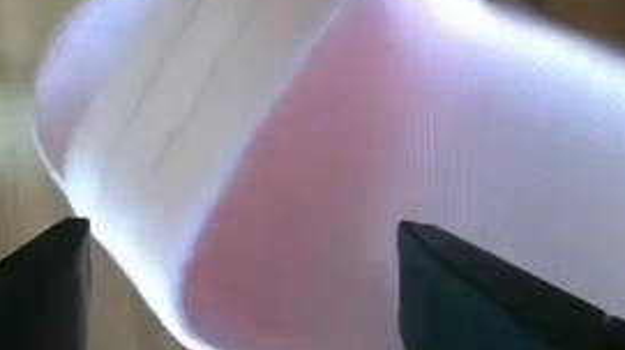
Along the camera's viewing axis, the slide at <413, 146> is one hundred seventy-nine millimetres out.
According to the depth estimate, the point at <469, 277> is ninety millimetres from the camera.
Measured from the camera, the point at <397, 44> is one hundred seventy-one millimetres away.
